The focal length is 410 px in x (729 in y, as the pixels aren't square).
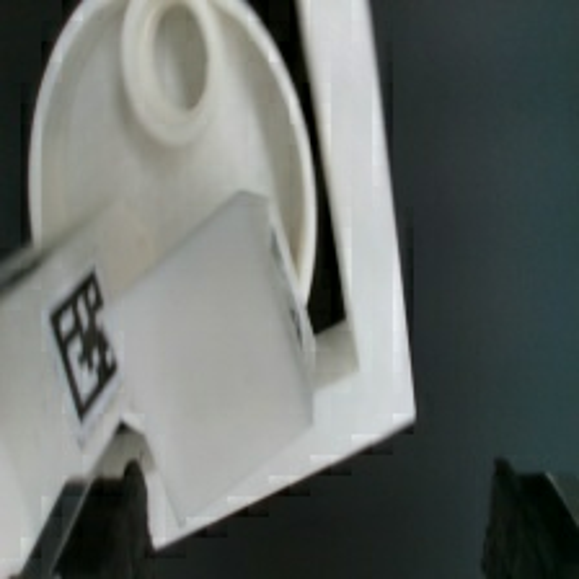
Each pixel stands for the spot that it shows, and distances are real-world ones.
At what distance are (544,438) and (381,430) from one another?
0.334ft

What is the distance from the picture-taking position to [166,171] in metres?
0.17

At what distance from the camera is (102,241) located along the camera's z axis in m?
0.14

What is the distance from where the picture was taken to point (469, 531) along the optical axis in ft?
0.72

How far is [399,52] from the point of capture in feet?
0.56

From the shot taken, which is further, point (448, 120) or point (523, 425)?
point (523, 425)

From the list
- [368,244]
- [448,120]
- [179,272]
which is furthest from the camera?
[448,120]

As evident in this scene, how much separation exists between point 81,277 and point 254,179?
0.07m

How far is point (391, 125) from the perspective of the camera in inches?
6.97

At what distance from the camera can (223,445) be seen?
97mm

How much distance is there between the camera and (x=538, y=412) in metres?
0.21

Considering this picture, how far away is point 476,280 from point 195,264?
14.9 centimetres

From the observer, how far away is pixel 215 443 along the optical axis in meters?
0.10

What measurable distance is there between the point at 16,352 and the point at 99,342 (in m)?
0.03

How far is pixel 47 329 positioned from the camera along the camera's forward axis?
0.375 ft

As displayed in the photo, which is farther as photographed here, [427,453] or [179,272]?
[427,453]

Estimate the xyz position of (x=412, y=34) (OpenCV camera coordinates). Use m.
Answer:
(0.049, -0.059, 0.171)

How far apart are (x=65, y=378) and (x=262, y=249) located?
0.07 metres

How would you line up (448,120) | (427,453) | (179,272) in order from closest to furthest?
(179,272)
(448,120)
(427,453)

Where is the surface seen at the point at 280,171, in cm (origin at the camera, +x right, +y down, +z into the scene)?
(-0.6, -2.7, 17.1)

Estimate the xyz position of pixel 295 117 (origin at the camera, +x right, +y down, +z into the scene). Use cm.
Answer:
(0.1, -3.5, 15.1)

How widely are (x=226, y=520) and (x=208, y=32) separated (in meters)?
0.13
